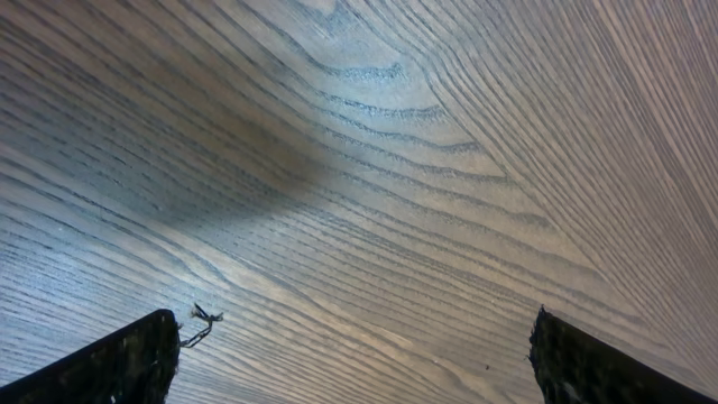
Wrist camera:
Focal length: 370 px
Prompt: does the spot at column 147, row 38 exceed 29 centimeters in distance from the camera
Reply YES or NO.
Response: NO

